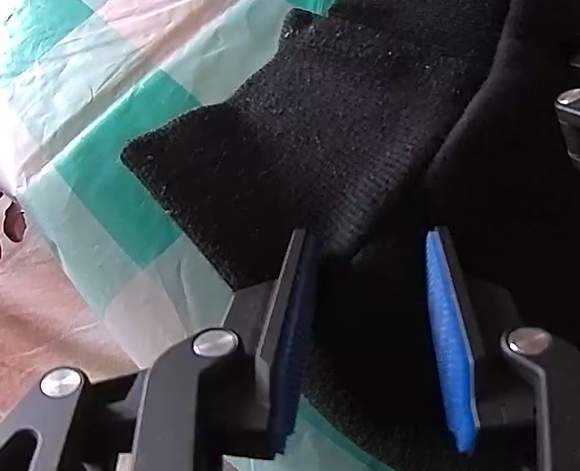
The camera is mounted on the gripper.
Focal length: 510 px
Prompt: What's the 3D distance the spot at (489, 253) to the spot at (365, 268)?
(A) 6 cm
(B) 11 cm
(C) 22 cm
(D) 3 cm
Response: D

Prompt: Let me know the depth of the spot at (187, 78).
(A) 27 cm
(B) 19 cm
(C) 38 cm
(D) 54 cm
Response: B

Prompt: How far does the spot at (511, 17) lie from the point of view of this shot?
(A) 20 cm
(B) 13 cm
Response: B

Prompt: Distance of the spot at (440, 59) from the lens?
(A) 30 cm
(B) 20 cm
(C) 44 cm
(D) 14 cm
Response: D

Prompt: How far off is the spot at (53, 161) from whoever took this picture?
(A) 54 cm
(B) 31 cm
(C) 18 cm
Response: C

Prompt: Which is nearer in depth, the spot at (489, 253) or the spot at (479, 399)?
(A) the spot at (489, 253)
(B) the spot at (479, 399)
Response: B

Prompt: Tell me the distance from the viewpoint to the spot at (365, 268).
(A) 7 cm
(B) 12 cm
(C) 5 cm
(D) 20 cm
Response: B

